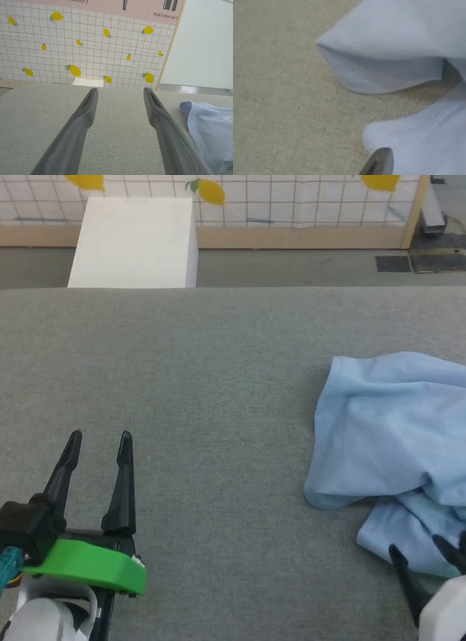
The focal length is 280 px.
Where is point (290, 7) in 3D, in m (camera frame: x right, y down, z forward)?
(-0.043, -0.061, 0.257)

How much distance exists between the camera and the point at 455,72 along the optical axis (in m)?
0.17

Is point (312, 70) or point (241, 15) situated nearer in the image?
point (312, 70)

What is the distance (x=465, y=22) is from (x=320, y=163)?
11.0cm

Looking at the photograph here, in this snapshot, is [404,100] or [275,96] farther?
[275,96]

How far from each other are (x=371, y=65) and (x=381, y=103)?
24 millimetres

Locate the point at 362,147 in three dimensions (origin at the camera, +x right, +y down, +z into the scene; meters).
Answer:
(0.007, 0.034, 0.165)

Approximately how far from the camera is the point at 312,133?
18.3cm

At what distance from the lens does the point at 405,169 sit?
0.460ft

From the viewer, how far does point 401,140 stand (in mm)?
154

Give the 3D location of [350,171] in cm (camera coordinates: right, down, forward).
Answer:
(0.0, 4.6, 16.1)

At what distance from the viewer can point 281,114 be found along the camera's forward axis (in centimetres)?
19.9

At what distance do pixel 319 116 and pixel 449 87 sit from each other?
82 mm

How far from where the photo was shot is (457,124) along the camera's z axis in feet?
0.47

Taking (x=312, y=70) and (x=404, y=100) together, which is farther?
(x=312, y=70)

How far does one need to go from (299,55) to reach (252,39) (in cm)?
4.7

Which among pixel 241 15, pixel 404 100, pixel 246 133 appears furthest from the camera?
pixel 241 15

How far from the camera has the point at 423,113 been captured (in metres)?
0.16

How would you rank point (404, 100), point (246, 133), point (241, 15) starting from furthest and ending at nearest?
point (241, 15), point (246, 133), point (404, 100)

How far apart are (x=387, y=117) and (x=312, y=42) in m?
0.09

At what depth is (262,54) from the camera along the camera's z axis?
0.24 metres

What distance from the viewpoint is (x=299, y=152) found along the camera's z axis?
18.0 cm
